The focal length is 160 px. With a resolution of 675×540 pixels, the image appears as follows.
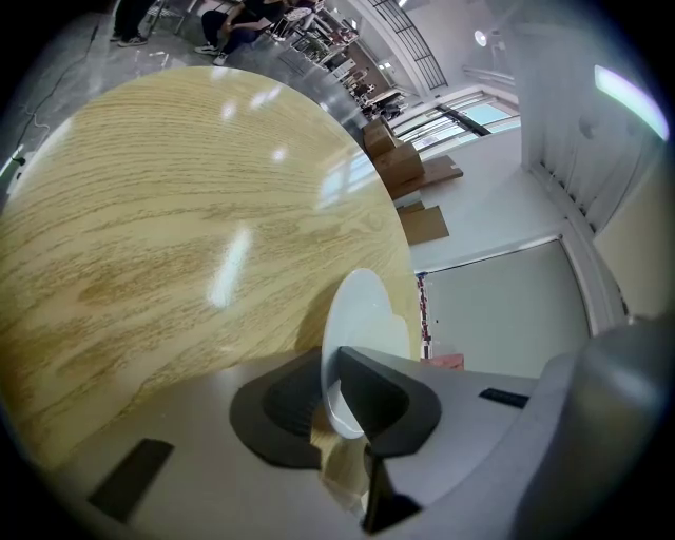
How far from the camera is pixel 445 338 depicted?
152.8 centimetres

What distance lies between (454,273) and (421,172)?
5.023 ft

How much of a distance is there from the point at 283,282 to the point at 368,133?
10.602 ft

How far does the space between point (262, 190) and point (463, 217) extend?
8.065 ft

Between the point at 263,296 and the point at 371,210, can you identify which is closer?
the point at 263,296

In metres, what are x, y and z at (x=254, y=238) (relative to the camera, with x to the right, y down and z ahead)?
(-0.043, -0.017, 0.079)

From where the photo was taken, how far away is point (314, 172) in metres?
0.14

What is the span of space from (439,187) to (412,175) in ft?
1.54

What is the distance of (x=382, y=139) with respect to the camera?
6.377 ft

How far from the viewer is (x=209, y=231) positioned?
0.06 m

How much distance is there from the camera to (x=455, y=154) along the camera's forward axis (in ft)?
6.51

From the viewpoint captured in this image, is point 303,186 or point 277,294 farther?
point 303,186

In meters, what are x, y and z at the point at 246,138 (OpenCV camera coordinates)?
(-0.061, -0.090, 0.082)

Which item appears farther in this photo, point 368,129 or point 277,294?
point 368,129

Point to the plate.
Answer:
(361,315)

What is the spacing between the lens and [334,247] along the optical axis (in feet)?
0.46

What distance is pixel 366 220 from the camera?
0.703 ft

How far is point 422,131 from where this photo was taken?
3086mm
